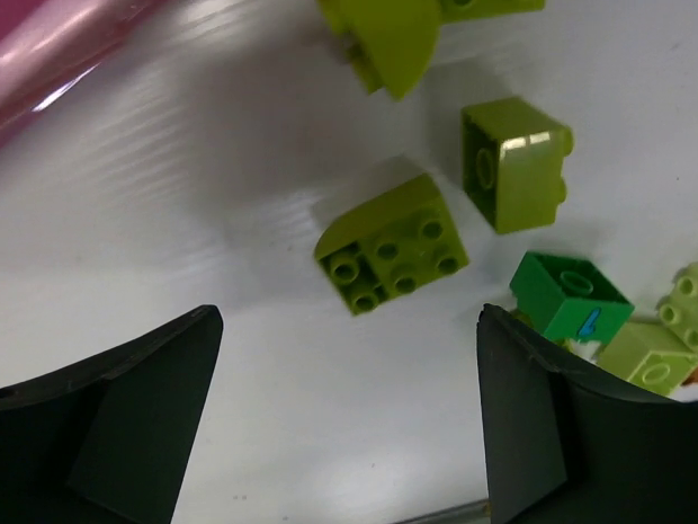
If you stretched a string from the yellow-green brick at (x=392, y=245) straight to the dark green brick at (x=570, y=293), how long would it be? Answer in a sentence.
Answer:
Between the yellow-green brick at (x=392, y=245) and the dark green brick at (x=570, y=293), the distance is 74 mm.
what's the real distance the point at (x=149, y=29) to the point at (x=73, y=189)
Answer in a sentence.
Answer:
As the crow flies, the point at (x=149, y=29) to the point at (x=73, y=189) is 58 mm.
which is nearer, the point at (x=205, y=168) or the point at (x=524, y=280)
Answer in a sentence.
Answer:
In the comparison between the point at (x=205, y=168) and the point at (x=524, y=280), the closer to the camera is the point at (x=205, y=168).
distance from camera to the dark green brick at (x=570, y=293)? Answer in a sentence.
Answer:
From the viewpoint of this photo, the dark green brick at (x=570, y=293) is 167 mm away.
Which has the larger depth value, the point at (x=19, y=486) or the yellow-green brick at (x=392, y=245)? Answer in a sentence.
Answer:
Ranking the point at (x=19, y=486) and the yellow-green brick at (x=392, y=245) by depth, the farther comes out as the yellow-green brick at (x=392, y=245).
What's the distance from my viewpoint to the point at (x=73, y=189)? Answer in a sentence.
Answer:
As far as I can tell, the point at (x=73, y=189) is 144 mm from the camera.
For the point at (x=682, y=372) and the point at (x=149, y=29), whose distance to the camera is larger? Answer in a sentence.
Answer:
Of the point at (x=682, y=372) and the point at (x=149, y=29), the one with the larger depth is the point at (x=682, y=372).
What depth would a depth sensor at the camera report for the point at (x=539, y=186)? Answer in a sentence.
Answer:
The depth of the point at (x=539, y=186) is 129 mm.
